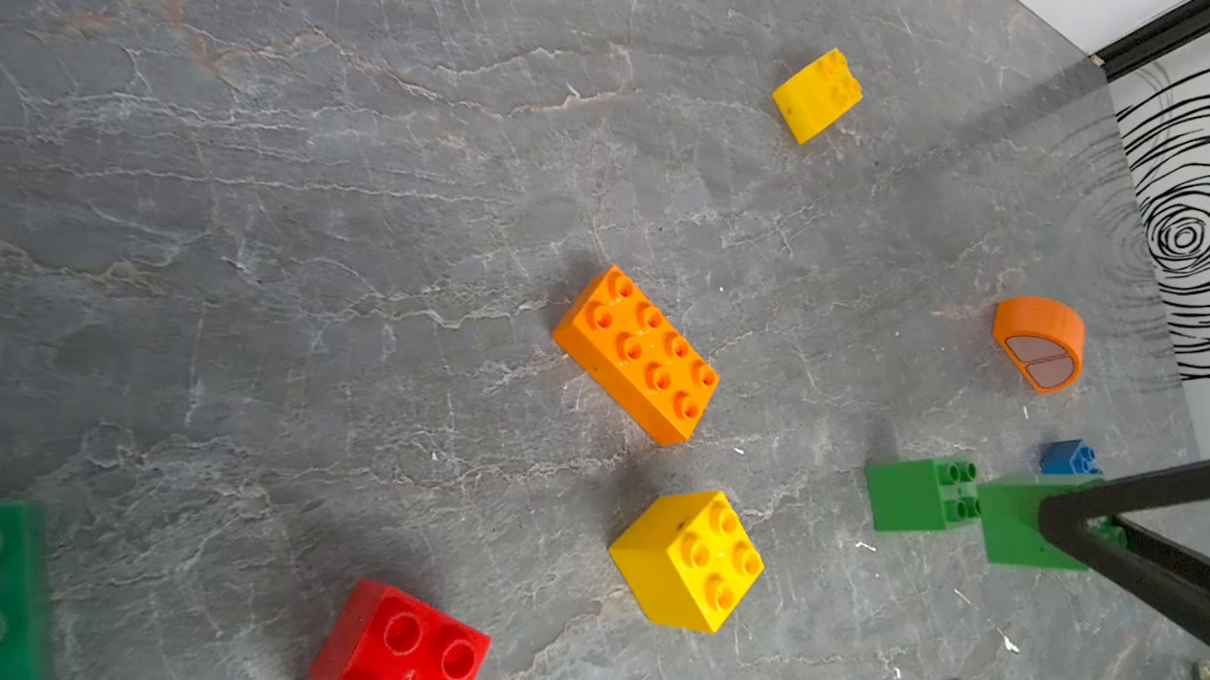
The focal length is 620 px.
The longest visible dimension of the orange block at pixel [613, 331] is 6.4 centimetres.
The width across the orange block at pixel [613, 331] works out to 3.5 centimetres.
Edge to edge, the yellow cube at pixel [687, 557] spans 4.6 centimetres.
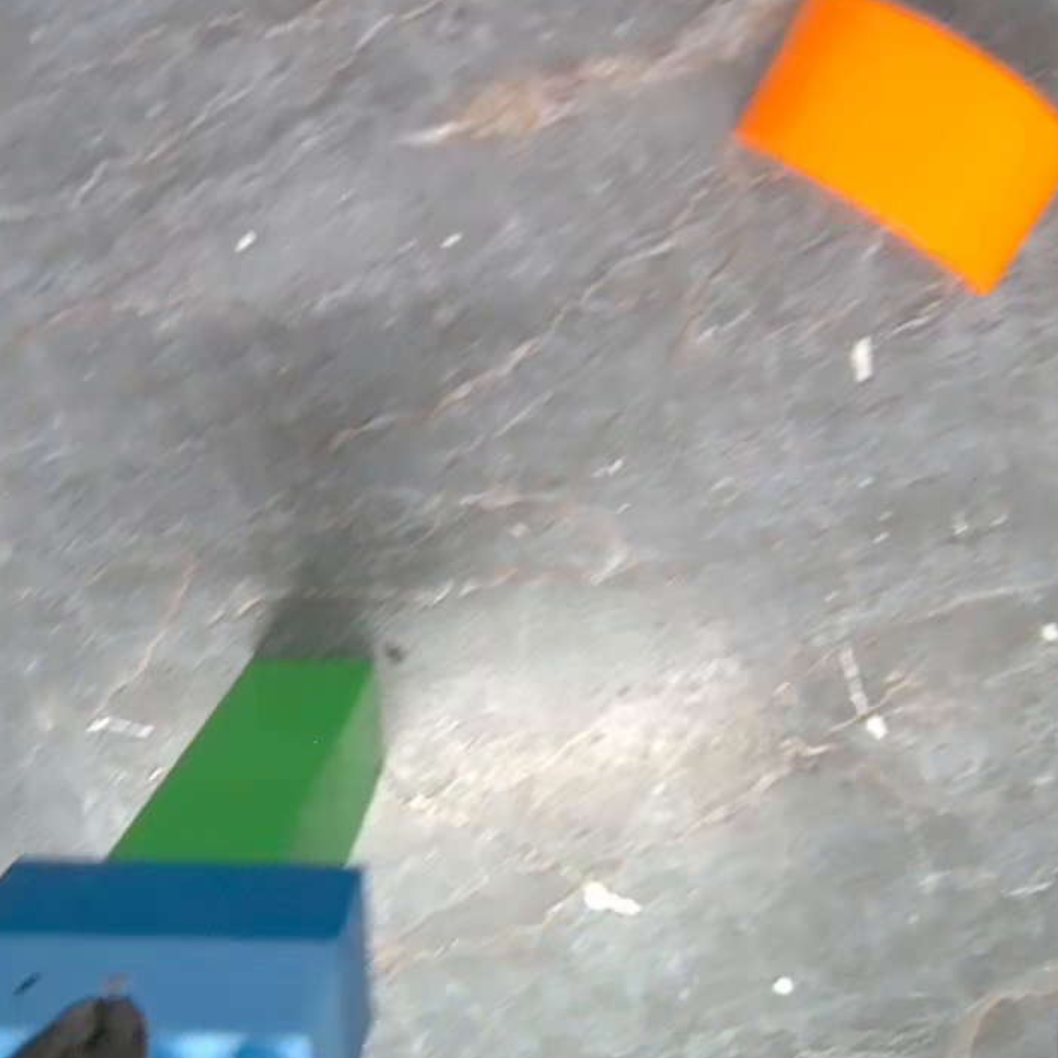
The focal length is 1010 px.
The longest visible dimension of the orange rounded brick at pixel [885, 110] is 6.0 centimetres.
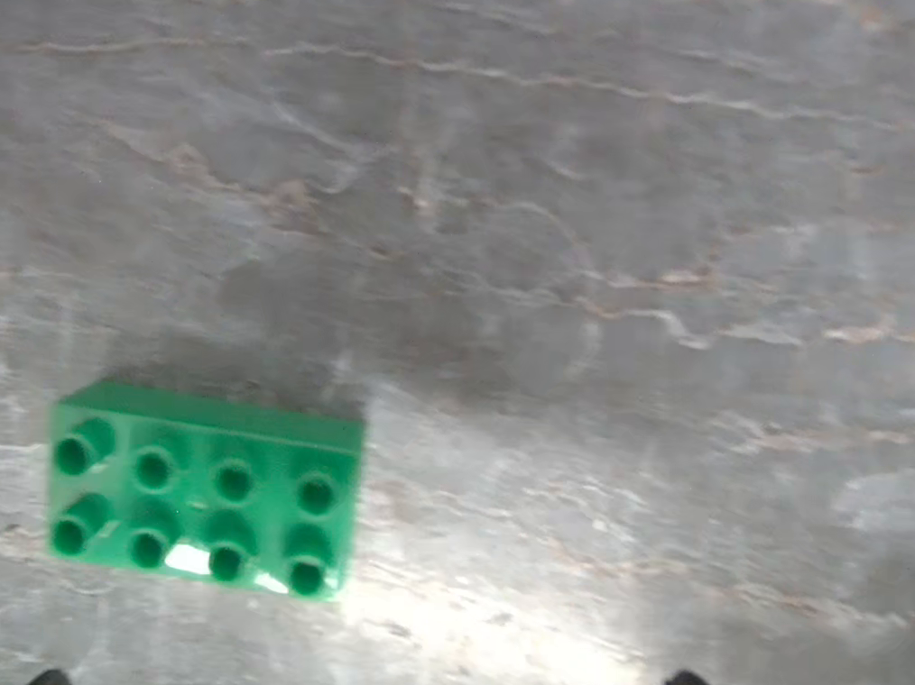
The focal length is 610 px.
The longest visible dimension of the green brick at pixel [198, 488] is 6.0 centimetres.
